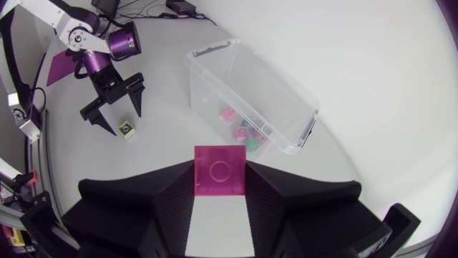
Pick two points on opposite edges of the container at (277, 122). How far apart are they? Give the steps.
Physical span: about 22.3 cm
Edge pixels: (219, 136), (271, 63)
Span in pixels = sqrt((271 - 219)^2 + (136 - 63)^2) = 90 px
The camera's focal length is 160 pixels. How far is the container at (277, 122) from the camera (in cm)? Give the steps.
Distance = focal length * physical span / span in pixels = 160 * 22.3 / 90 = 39.6 cm
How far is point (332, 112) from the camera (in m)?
0.54
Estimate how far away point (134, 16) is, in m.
0.72
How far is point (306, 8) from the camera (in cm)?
43.4
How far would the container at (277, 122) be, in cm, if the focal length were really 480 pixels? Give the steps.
Distance = focal length * physical span / span in pixels = 480 * 22.3 / 90 = 118.9 cm
